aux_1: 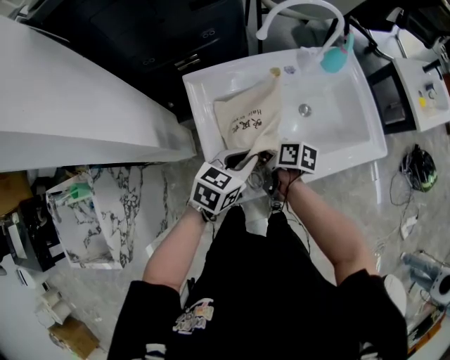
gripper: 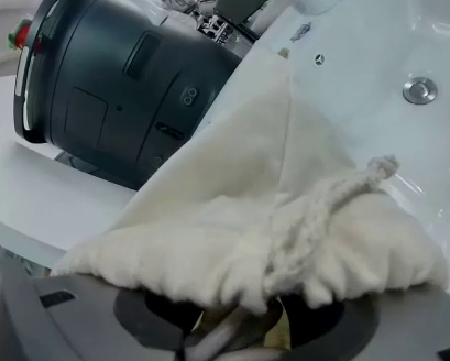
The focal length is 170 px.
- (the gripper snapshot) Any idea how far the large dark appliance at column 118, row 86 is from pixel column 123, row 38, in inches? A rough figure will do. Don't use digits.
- five inches
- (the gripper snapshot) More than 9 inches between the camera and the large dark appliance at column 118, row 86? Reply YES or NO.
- YES
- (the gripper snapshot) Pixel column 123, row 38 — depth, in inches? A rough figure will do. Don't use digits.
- twelve inches
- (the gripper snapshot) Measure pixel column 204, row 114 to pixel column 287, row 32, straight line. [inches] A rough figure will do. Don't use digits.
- twelve inches
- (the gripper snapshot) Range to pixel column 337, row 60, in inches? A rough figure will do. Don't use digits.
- six inches
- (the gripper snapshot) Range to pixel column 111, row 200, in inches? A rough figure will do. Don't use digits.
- eighteen inches
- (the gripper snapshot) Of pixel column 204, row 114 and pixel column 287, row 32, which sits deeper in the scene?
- pixel column 204, row 114
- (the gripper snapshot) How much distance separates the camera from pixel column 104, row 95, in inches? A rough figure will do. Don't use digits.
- fifteen inches
